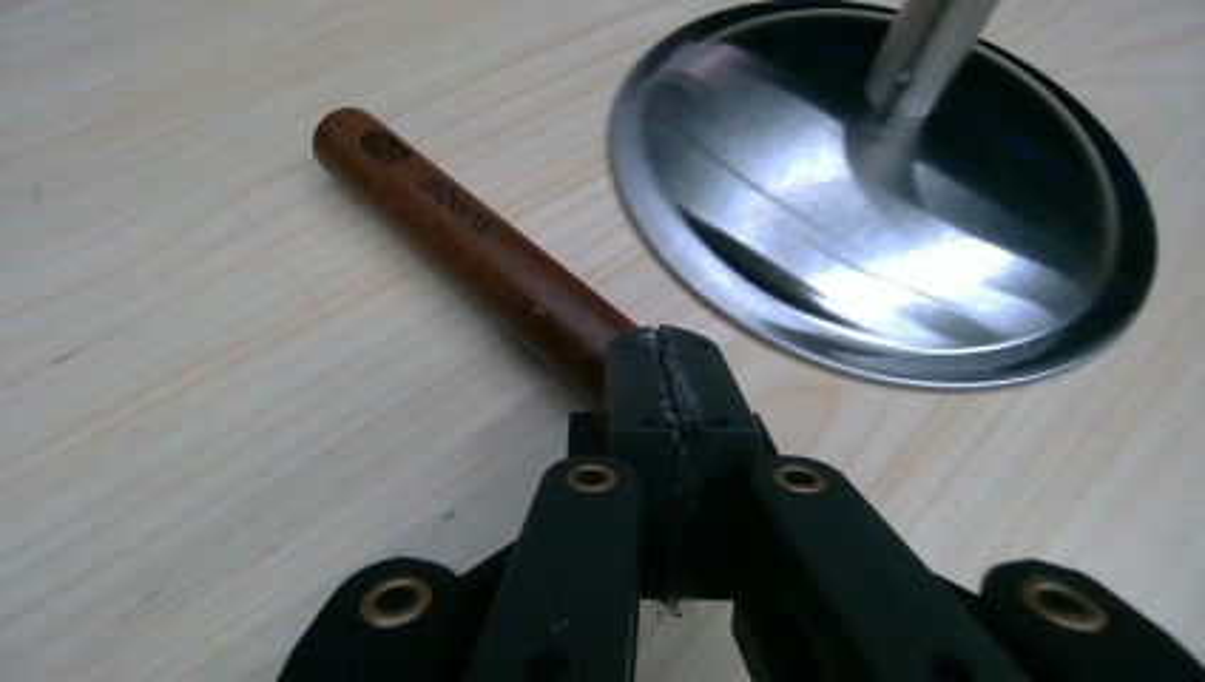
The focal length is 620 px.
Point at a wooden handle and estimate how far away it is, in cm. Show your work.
Location: (470, 237)
Edge pixels: (450, 272), (499, 216)
Size in the image = sqrt((499 - 450)**2 + (272 - 216)**2) = 74 px
Actual size ~ 1.6 cm
Distance from the camera = focal length * actual size / size in the image = 620 * 1.6 / 74 = 13.4 cm
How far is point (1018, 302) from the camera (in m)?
0.15
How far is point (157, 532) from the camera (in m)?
0.11
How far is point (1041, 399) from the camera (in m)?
0.14
